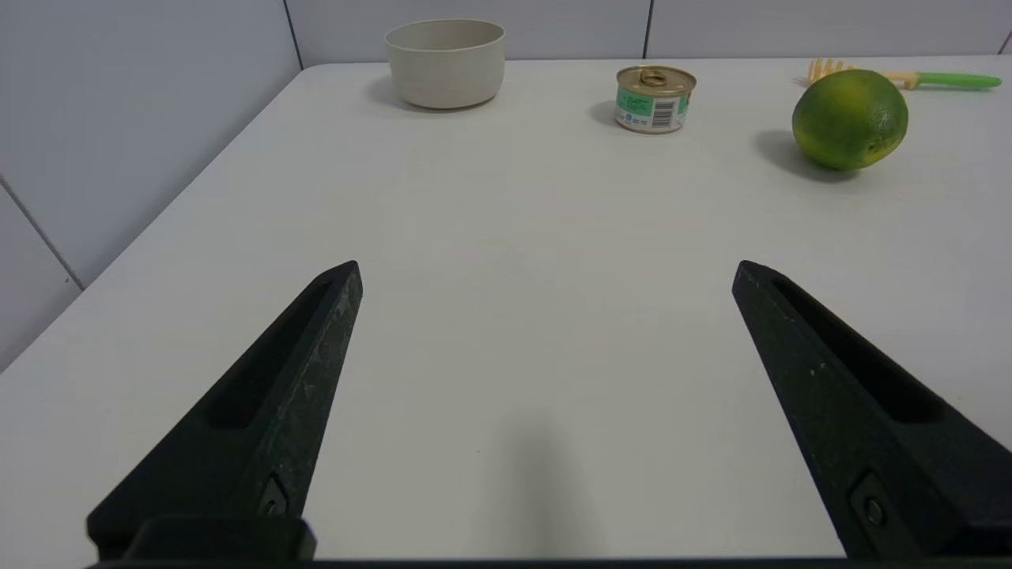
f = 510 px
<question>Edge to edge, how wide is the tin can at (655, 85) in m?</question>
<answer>0.059</answer>
